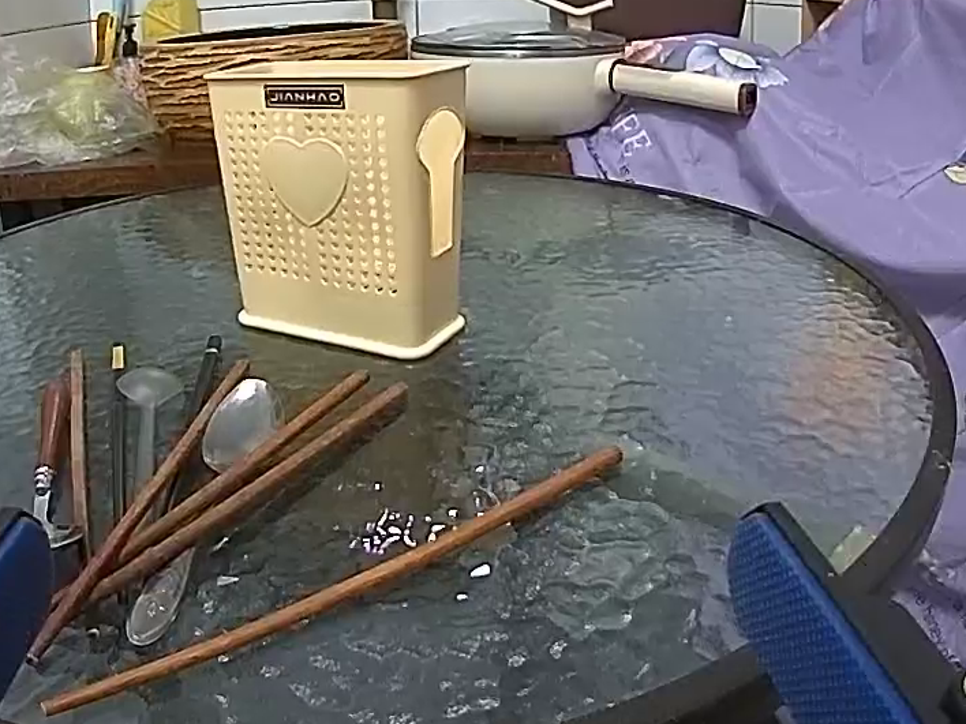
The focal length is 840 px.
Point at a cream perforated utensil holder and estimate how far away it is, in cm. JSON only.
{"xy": [340, 214], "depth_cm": 45.4}
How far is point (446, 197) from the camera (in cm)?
45.9
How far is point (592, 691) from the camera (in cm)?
22.8
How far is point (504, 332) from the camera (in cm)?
49.4
